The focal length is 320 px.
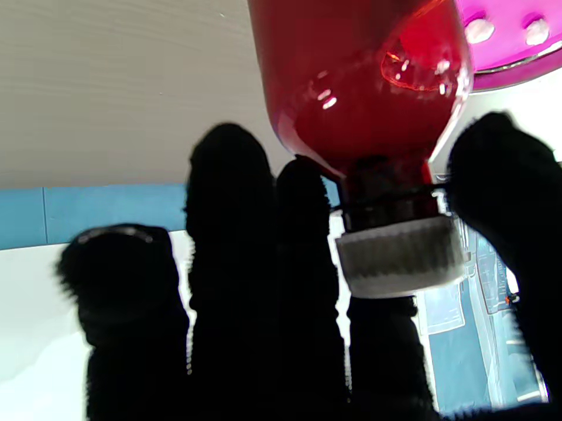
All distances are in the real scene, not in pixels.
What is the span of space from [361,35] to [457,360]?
42.39 inches

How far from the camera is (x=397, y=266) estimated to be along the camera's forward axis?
81 millimetres

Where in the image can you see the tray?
(546, 65)

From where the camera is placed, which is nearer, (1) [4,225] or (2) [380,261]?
(2) [380,261]

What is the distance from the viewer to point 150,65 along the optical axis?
0.200 m

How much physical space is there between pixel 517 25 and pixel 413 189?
0.773ft

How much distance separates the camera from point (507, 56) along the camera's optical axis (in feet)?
0.879

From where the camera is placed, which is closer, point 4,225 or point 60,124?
point 60,124

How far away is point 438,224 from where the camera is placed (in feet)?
0.256

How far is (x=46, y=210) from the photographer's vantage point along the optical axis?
430 millimetres

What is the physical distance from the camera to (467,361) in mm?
940

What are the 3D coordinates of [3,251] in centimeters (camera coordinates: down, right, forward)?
(5.2, -35.2, 40.6)

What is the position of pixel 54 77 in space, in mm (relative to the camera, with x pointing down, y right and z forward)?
(-81, -138, 194)

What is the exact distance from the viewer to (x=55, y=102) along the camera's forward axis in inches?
8.61

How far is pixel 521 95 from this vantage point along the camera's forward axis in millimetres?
377

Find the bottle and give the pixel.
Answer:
[365, 76]

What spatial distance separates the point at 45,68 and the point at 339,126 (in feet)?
0.629

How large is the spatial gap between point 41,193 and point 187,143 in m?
0.246

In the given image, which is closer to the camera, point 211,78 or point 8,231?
point 211,78
